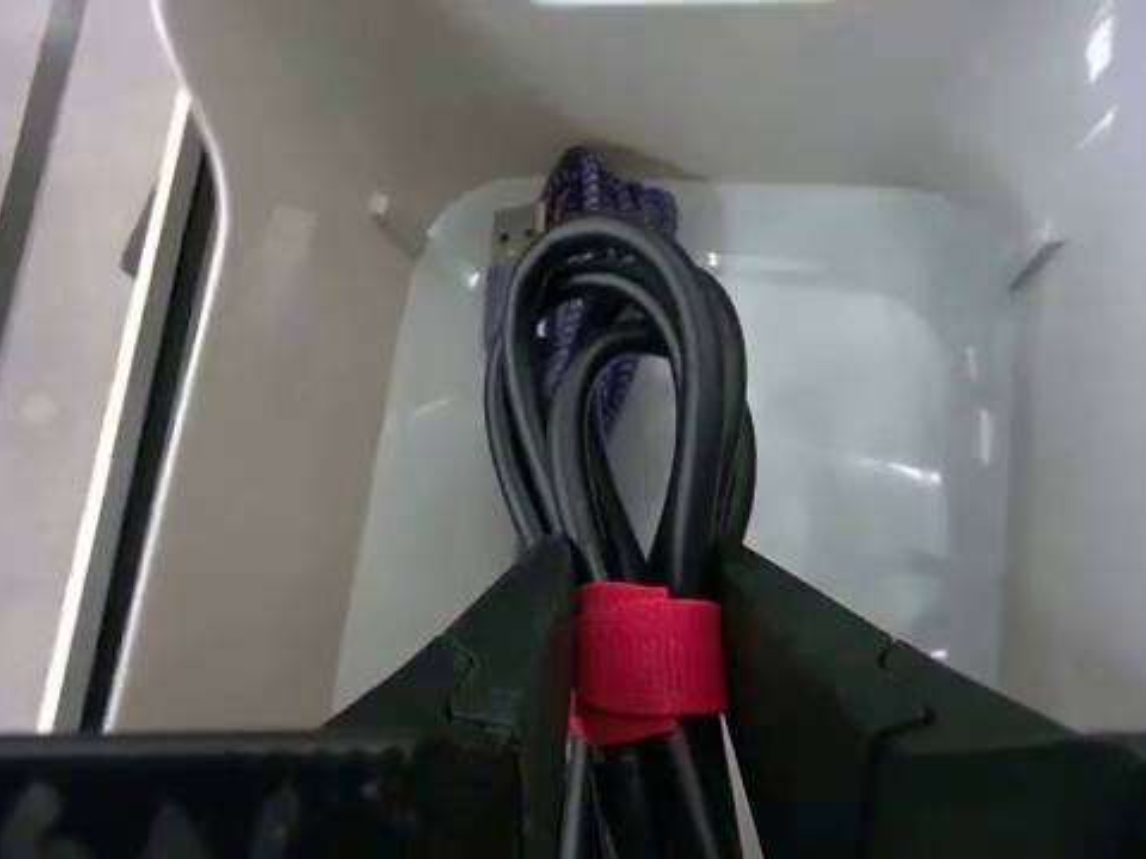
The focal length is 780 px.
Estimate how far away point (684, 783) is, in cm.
8.8
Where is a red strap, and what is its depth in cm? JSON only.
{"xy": [650, 633], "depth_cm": 8.8}
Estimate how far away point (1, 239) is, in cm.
118.1
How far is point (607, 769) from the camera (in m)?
0.091
